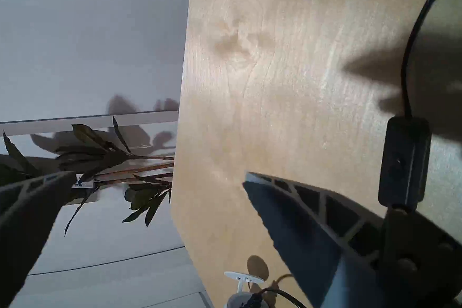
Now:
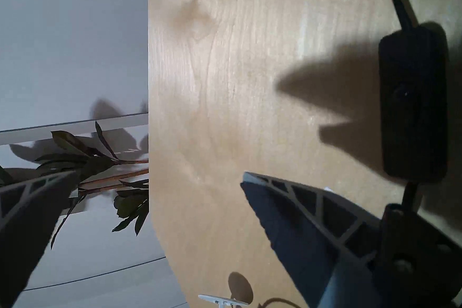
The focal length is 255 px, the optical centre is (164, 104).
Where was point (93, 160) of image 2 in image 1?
[110, 154]
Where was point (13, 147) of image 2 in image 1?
[34, 137]
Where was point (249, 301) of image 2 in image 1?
[265, 278]
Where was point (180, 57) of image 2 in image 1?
[217, 78]
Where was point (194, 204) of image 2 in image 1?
[220, 200]
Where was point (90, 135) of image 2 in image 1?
[107, 130]
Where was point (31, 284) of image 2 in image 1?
[39, 270]
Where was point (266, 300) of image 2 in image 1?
[280, 276]
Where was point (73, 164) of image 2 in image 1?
[91, 156]
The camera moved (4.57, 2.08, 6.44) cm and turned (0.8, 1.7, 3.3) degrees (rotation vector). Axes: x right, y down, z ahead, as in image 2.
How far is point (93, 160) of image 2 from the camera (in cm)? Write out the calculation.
Same point in image 1: (110, 154)
Lens distortion: small
Corrected for the turn = (110, 154) rotated by (-0.8, -1.7, -3.3) degrees = (105, 161)
Shift in x = 105 − 93 = 12 px
Pixels from centre = 105 − 164 = -59 px
Depth = (focal length × move right − pixels from centre × move ahead) ÷ shift = (255 × 4.57 − (-59) × 6.44) ÷ 12 = (1165.35 − (-379.96)) ÷ 12 = 1545.31 ÷ 12 = 128.8 cm
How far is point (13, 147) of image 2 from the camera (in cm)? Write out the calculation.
Same point in image 1: (34, 137)
Lens distortion: too large to triangulate
Estimated depth ≈ 125.2 cm
